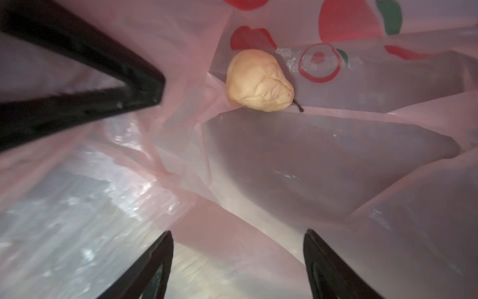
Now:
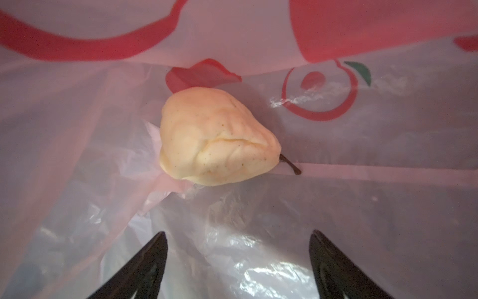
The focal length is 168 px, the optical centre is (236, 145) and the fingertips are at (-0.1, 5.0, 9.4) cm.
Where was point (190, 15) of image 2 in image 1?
out of view
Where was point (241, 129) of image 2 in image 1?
[280, 75]
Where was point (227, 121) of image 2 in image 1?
[275, 69]
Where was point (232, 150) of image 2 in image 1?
[275, 85]
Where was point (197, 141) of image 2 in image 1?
[260, 75]
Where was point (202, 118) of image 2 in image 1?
[264, 64]
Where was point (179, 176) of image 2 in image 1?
[244, 96]
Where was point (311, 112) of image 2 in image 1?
[313, 77]
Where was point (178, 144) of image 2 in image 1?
[249, 76]
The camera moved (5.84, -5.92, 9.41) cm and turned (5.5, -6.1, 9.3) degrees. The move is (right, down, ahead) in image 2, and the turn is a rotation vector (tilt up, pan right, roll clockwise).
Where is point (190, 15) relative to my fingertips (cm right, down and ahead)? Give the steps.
In image 1: out of view, so can't triangulate
Depth by eye ≈ 18.6 cm
Right of the camera ≈ -5.1 cm
Down from the camera ≈ -13.5 cm
Offset = (right, down, depth) − fingertips = (-5.1, -13.5, 18.6) − (-0.1, 5.0, 9.4) = (-5.0, -18.5, 9.2) cm
If I closed now, would that point be between the fingertips? no
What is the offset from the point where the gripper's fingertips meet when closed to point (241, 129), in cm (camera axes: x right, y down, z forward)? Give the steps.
In image 1: (280, 75)
Lens distortion: small
Without the rotation = (280, 75) rotated by (-5.5, 6.1, -9.3) degrees = (287, 84)
Disparity in x = 287 − 241 = 46 px
Pixels from centre = 287 − 236 = 51 px
Depth = (focal length × move right − pixels from centre × move ahead) / disparity = (168 × 5.84 − 51 × 9.41) / 46 = (981.12 − 479.91) / 46 = 501.21 / 46 = 10.9 cm
Right of the camera = (x − centre x) × depth / focal length = (241 − 236) × 10.9 / 168 = 0.3 cm
Down from the camera = (y − centre y) × depth / focal length = (129 − 145) × 10.9 / 168 = -1.0 cm
Offset = (right, down, depth) − fingertips = (0.3, -1.0, 10.9) − (-0.1, 5.0, 9.4) = (0.4, -6.0, 1.5) cm
If I closed now, would that point be between the fingertips? no
